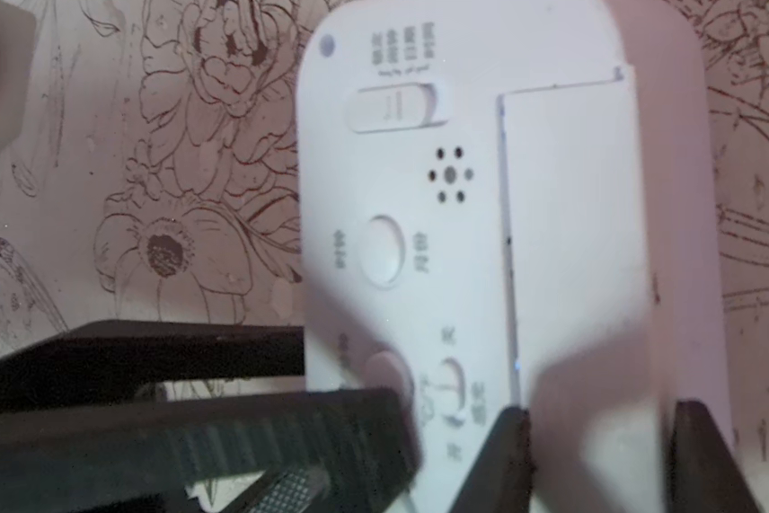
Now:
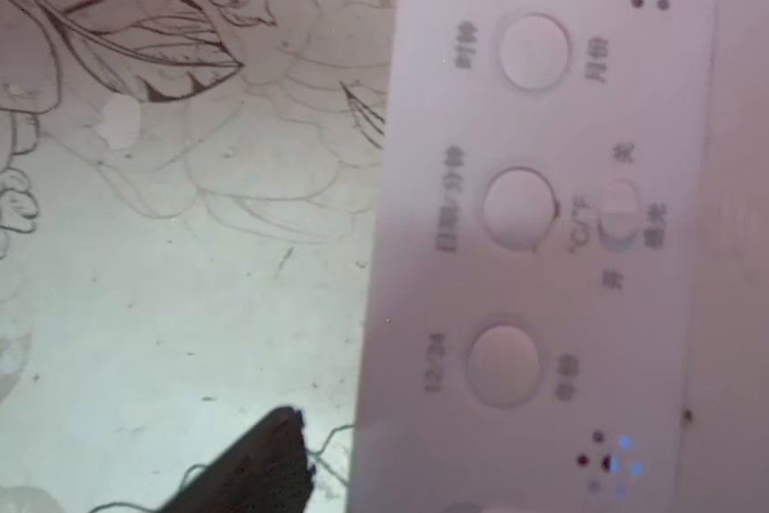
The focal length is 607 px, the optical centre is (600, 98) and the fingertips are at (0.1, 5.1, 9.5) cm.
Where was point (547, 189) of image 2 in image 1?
[403, 368]
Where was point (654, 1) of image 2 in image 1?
[453, 195]
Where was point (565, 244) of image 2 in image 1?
[419, 418]
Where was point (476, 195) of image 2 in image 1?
[359, 374]
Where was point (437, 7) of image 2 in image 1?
[320, 221]
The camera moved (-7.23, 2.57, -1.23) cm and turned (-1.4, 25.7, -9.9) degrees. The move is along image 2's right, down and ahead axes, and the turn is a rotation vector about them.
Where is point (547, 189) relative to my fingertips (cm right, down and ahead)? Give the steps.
Match in image 1: (403, 368)
Lens distortion: small
Without the rotation = (403, 368) rotated by (1.4, -25.7, 9.9) degrees = (-39, 359)
Disparity in x = -39 − 547 = -586 px
Pixels from centre = -39 − 600 = -639 px
Depth = (focal length × move right − pixels from centre × move ahead) / disparity = (607 × (-7.23) − (-639) × (-1.23)) / (-586) = (-4388.61 − 785.97) / (-586) = -5174.58 / (-586) = 8.8 cm
Right of the camera = (x − centre x) × depth / focal length = (547 − 600) × 8.8 / 607 = -0.8 cm
Down from the camera = (y − centre y) × depth / focal length = (189 − 98) × 8.8 / 607 = 1.3 cm
Offset = (right, down, depth) − fingertips = (-0.8, 1.3, 8.8) − (0.1, 5.1, 9.5) = (-0.9, -3.8, -0.7) cm
If I closed now, would that point be between the fingertips? no
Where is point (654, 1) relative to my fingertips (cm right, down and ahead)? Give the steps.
Match in image 1: (453, 195)
Lens distortion: small
Without the rotation = (453, 195) rotated by (1.4, -25.7, 9.9) degrees = (86, 142)
Disparity in x = 86 − 654 = -568 px
Pixels from centre = 86 − 600 = -514 px
Depth = (focal length × move right − pixels from centre × move ahead) / disparity = (607 × (-7.23) − (-514) × (-1.23)) / (-568) = (-4388.61 − 632.22) / (-568) = -5020.83 / (-568) = 8.8 cm
Right of the camera = (x − centre x) × depth / focal length = (654 − 600) × 8.8 / 607 = 0.8 cm
Down from the camera = (y − centre y) × depth / focal length = (1 − 98) × 8.8 / 607 = -1.4 cm
Offset = (right, down, depth) − fingertips = (0.8, -1.4, 8.8) − (0.1, 5.1, 9.5) = (0.7, -6.5, -0.7) cm
If I closed now, would that point be between the fingertips? no
